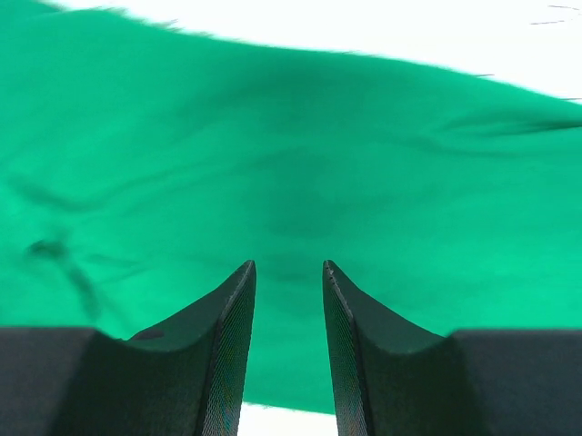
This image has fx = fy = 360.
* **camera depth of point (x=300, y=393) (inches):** 9.4
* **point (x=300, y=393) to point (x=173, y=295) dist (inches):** 4.2
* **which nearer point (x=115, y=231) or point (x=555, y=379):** point (x=555, y=379)
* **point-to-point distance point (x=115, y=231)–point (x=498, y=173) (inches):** 8.1
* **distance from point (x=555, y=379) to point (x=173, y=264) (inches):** 7.9
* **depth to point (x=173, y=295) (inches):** 8.6
